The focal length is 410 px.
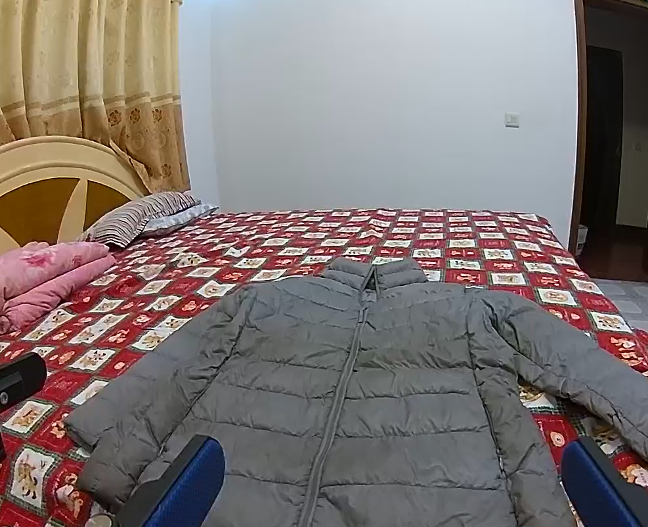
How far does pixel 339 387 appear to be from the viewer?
1.551 ft

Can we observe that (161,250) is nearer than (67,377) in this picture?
No

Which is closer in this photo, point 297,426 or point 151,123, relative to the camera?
point 297,426

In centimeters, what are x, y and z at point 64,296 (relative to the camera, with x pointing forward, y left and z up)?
(96.4, 73.6, -6.0)

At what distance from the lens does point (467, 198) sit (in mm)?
2358

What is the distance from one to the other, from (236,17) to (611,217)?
3830mm

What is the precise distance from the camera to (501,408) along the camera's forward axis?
14.91 inches

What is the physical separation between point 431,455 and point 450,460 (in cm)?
1.9

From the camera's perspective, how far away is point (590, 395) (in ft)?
1.184

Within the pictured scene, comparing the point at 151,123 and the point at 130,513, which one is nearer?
the point at 130,513

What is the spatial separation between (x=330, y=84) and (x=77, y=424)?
241.9 centimetres

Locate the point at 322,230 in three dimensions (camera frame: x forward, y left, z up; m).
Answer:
(1.355, 0.008, 0.109)

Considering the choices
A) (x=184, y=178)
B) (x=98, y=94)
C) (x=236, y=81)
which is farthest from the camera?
(x=236, y=81)

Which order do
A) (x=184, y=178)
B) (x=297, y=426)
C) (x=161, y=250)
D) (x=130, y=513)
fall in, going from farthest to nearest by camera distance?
(x=184, y=178) > (x=161, y=250) > (x=297, y=426) > (x=130, y=513)

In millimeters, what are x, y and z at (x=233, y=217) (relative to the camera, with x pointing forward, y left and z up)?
(1802, 413, 214)

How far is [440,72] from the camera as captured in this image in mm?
2199

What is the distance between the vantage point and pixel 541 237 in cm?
113.1

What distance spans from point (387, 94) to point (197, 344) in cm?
215.3

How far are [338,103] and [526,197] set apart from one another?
4.284 ft

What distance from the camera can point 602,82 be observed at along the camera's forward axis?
3016 millimetres

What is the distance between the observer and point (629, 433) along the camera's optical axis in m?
0.292

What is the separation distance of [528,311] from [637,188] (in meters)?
4.001

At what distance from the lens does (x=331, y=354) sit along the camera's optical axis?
1.765ft
